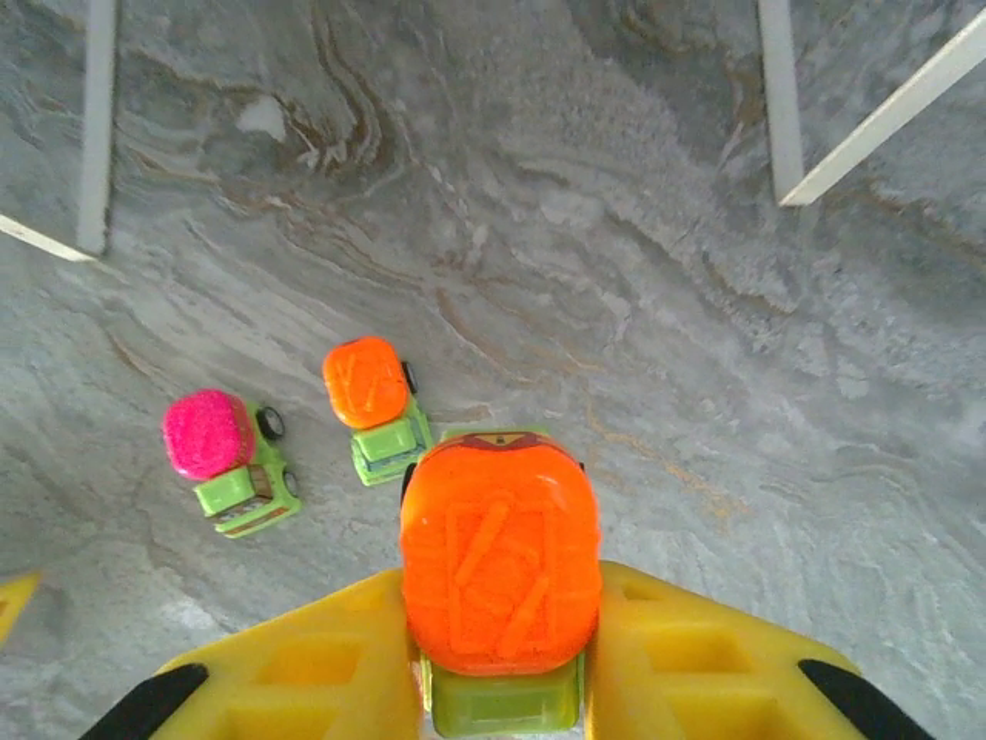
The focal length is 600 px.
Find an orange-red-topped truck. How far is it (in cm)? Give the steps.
Location: (499, 563)
Edges: (404, 586), (601, 579)
Size in the image = sqrt((601 - 404)**2 + (586 - 579)**2) = 197 px
Real size ~ 2.4 cm
Distance = focal length * real size / size in the image = 600 * 2.4 / 197 = 7.3 cm
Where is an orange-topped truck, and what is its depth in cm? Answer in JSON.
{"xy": [376, 404], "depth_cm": 19.7}
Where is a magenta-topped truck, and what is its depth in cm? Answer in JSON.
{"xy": [230, 458], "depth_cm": 20.1}
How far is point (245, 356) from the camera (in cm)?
23.8
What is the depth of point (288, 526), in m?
0.229
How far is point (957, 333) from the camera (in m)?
0.225
